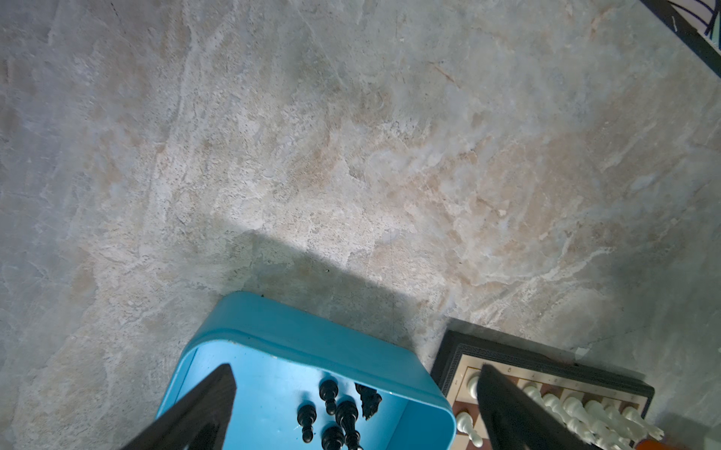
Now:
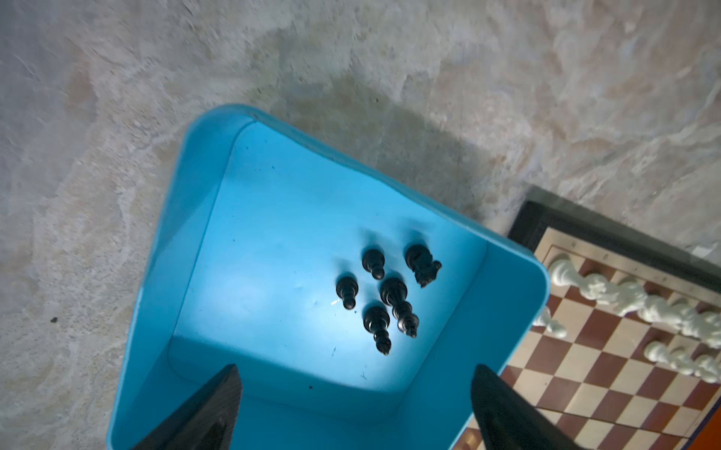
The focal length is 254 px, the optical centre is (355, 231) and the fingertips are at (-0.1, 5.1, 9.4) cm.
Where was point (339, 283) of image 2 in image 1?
[300, 412]
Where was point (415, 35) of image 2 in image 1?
[355, 226]
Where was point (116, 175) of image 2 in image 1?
[106, 344]
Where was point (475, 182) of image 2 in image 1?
[407, 320]
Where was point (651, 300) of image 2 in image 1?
[547, 401]
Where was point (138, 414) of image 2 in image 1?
out of view
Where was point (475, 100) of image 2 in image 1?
[402, 264]
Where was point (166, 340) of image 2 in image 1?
out of view
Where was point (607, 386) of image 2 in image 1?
out of view
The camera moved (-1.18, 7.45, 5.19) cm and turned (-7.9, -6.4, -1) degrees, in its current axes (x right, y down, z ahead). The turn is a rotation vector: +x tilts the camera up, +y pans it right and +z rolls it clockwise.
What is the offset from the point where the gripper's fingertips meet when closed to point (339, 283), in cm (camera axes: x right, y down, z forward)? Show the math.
Match in image 1: (300, 412)
Lens distortion: small, but non-square pixels can throw off triangulation
Estimated depth ≈ 17.5 cm
Right of the camera ≈ -1.1 cm
Down from the camera ≈ 3.4 cm
Offset = (right, down, depth) − fingertips = (-1.1, 3.4, 17.5) − (-0.1, 5.1, 9.4) = (-1.0, -1.7, 8.1) cm
Would the fingertips close on that exact spot? no
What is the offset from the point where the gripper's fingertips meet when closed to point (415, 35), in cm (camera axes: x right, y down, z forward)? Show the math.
Match in image 1: (355, 226)
Lens distortion: small
Corrected for the turn = (355, 226) rotated by (7.9, 6.4, 1) degrees = (384, 191)
Disparity in y = 191 − 35 = 156 px
Pixels from centre = 191 − 231 = -40 px
Depth = (focal length × move down − pixels from centre × move ahead) ÷ disparity = (254 × 7.45 − (-40) × 5.19) ÷ 156 = (1892.3 − (-207.6)) ÷ 156 = 2099.9 ÷ 156 = 13.5 cm
Right of the camera ≈ 3.2 cm
Down from the camera ≈ -9.8 cm
Offset = (right, down, depth) − fingertips = (3.2, -9.8, 13.5) − (-0.1, 5.1, 9.4) = (3.3, -14.9, 4.1) cm
Would the fingertips close on that exact spot? no
